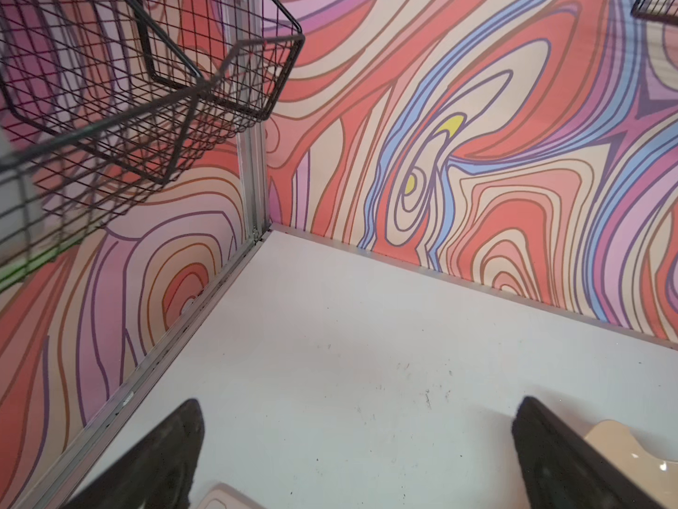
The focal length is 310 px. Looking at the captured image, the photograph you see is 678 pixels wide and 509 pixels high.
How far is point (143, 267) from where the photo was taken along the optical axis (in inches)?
15.72

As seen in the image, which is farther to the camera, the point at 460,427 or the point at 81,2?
the point at 460,427

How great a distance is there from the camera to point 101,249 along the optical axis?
337 millimetres

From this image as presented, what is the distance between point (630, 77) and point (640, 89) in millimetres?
20

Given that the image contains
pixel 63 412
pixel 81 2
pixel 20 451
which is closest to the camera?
pixel 81 2

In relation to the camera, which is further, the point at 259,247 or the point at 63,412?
the point at 259,247

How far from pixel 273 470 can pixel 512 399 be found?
300mm

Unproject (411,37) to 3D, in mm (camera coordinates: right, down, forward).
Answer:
(97, -270, 399)

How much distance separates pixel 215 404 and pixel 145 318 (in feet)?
0.502

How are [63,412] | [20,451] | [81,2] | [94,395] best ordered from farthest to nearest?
1. [94,395]
2. [63,412]
3. [20,451]
4. [81,2]

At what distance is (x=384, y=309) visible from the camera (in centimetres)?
48.6

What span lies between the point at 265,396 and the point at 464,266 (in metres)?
0.387

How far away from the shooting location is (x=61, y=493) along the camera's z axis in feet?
1.060

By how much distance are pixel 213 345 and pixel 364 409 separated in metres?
0.204

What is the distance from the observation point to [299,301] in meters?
0.480

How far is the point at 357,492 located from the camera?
320mm

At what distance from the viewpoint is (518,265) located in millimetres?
529

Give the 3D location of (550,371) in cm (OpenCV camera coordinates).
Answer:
(30.0, 15.4, 43.4)

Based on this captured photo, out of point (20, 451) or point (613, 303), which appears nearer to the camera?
point (20, 451)

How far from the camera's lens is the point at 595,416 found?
15.45 inches

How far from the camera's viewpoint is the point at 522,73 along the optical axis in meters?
0.384

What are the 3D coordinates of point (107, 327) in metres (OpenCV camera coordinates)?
(-0.260, 0.076, 0.374)

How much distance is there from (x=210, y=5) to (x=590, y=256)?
25.07 inches
